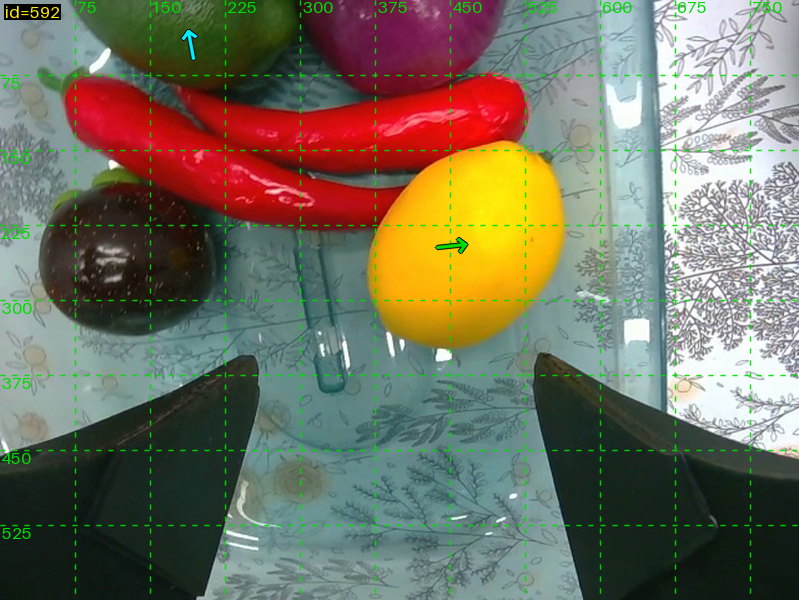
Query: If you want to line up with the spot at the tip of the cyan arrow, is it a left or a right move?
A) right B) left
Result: B
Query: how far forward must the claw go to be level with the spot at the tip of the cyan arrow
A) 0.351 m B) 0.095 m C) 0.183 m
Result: B
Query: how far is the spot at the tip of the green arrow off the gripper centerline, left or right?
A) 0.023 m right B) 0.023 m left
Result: A
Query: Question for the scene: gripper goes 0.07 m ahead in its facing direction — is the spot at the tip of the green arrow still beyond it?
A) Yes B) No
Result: B
